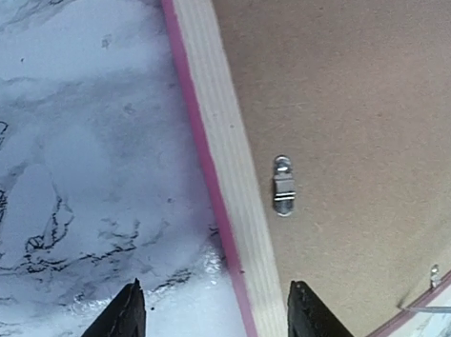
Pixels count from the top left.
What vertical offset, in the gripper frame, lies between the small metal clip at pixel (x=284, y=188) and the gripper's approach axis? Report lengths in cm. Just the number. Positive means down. -1.5
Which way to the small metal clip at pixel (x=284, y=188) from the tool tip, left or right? right
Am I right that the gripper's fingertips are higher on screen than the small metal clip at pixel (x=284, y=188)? no
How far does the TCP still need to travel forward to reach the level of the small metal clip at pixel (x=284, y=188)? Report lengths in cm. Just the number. 4.2
